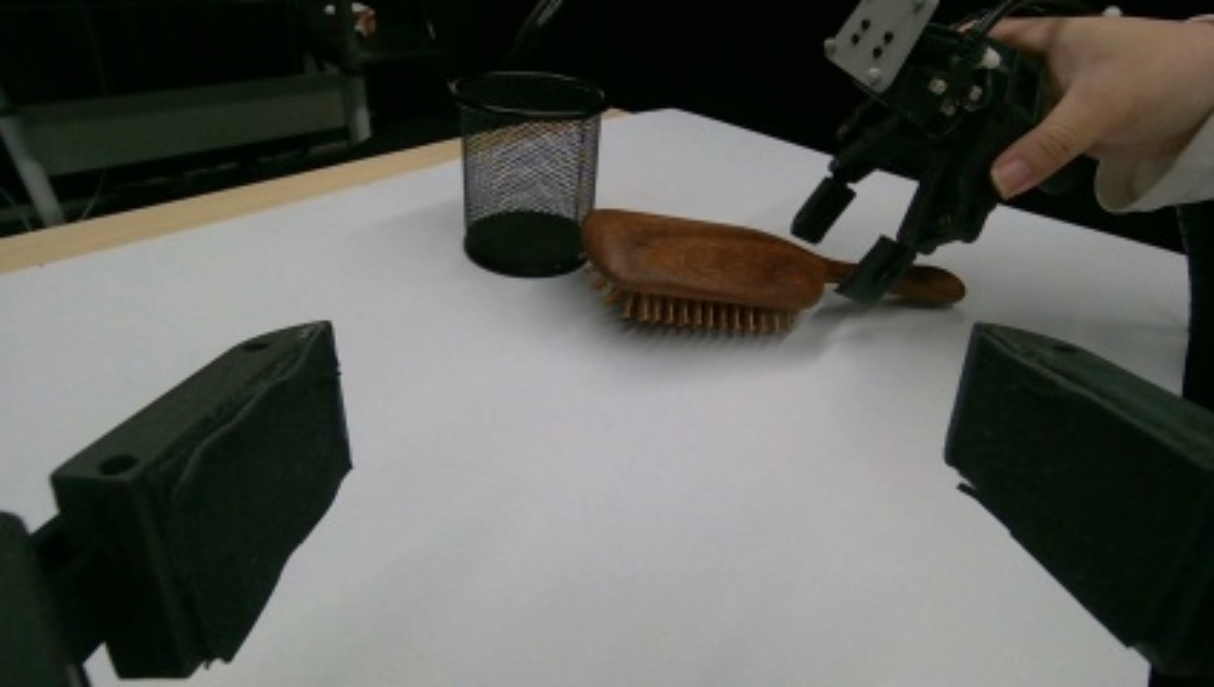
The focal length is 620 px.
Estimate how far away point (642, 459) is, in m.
0.262
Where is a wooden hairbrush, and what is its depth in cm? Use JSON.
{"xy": [694, 273], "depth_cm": 31.1}
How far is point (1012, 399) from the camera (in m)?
0.080
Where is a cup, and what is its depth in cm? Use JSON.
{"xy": [508, 193], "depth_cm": 34.7}
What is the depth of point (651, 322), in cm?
34.8
